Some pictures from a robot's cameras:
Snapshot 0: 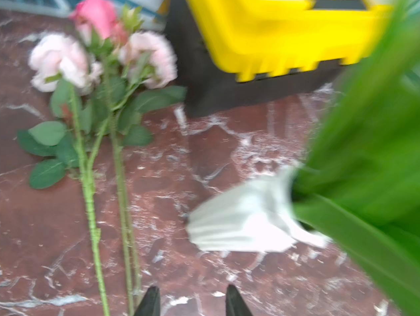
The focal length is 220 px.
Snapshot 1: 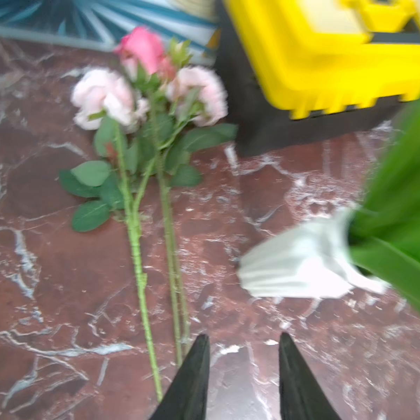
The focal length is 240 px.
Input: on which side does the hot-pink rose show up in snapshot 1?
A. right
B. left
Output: B
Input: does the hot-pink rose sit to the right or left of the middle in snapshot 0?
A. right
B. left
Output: B
